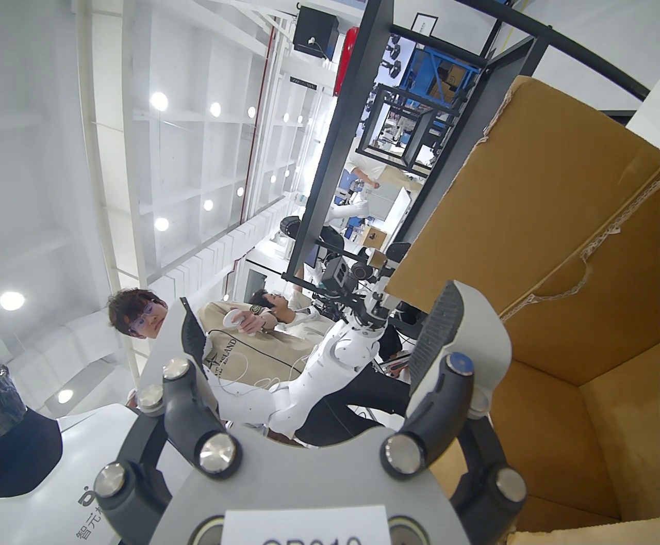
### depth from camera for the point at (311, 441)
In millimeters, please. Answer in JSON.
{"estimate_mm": 856}

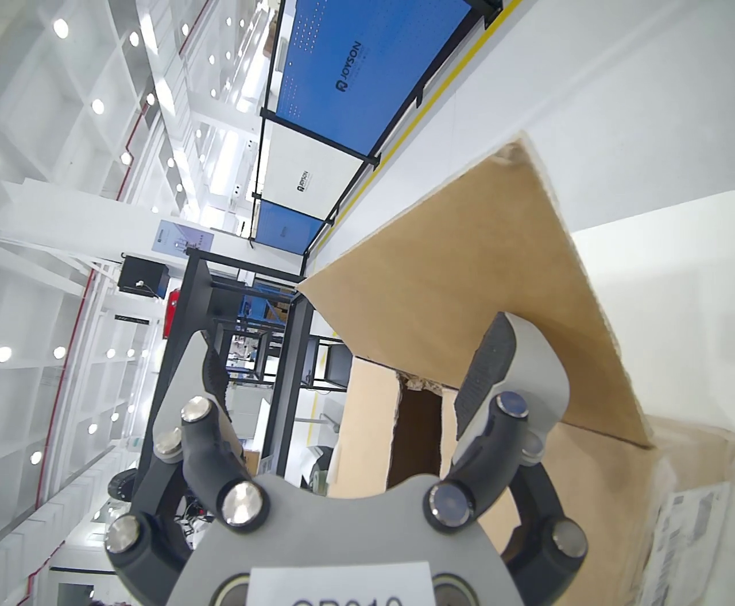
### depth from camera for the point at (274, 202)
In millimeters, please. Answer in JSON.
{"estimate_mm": 3372}

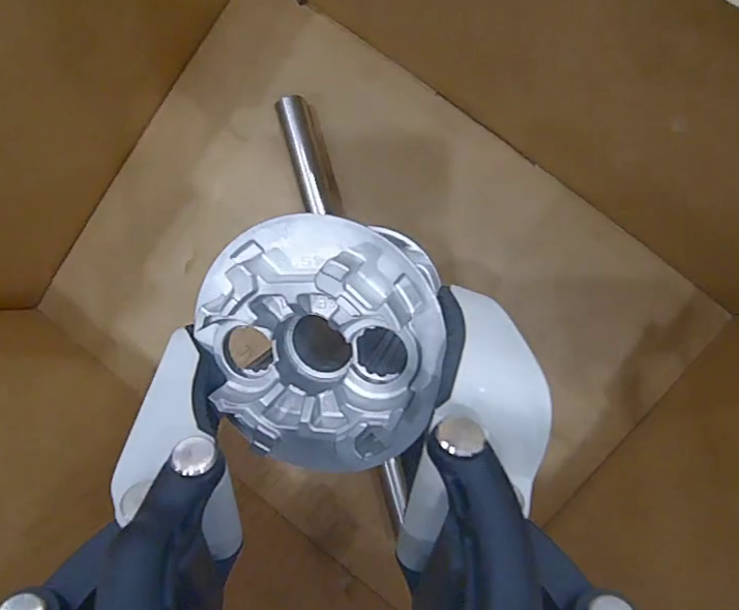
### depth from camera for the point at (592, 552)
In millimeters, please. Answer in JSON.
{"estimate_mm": 213}

